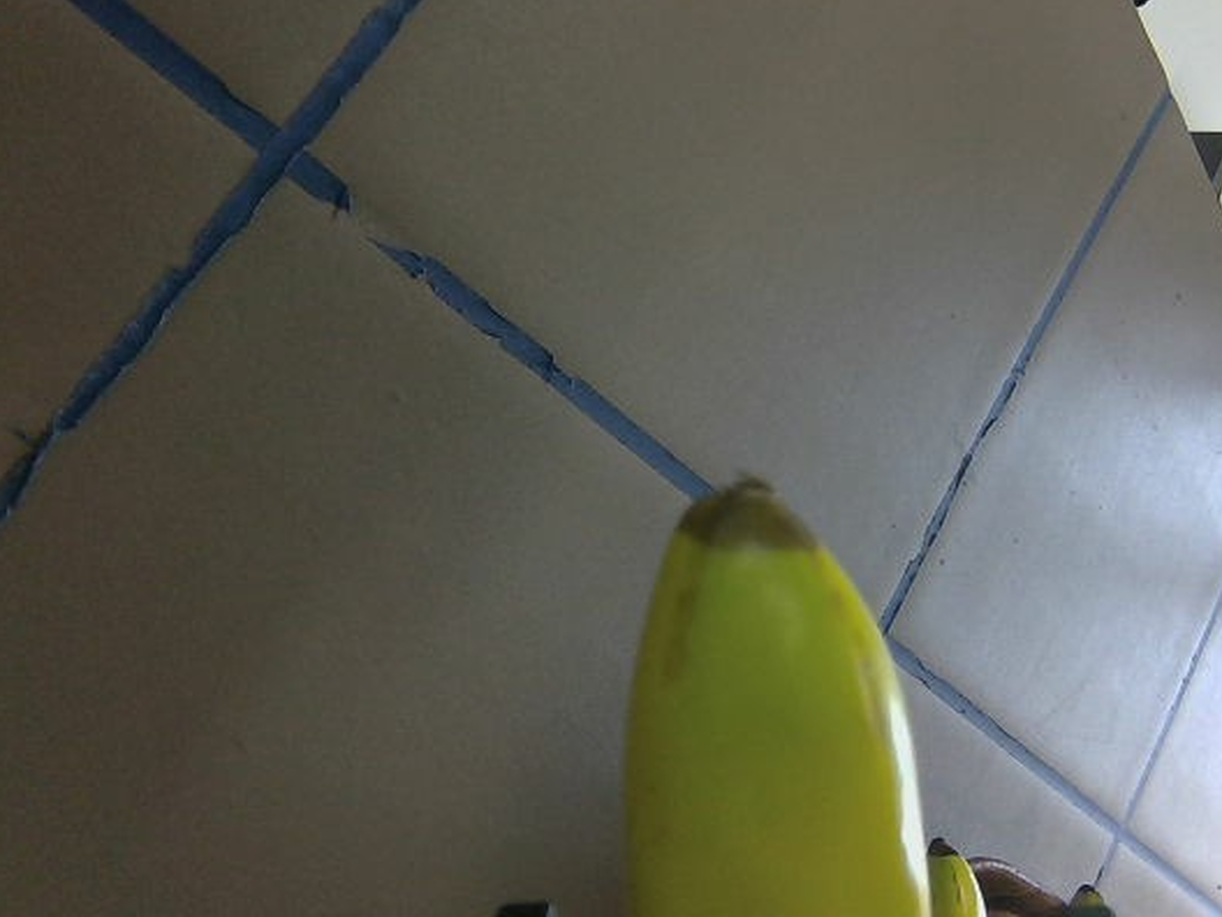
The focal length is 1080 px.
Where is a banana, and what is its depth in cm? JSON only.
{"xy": [771, 790], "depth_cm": 21.6}
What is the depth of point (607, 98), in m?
0.411
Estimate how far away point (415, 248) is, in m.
0.370
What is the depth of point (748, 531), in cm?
26.5
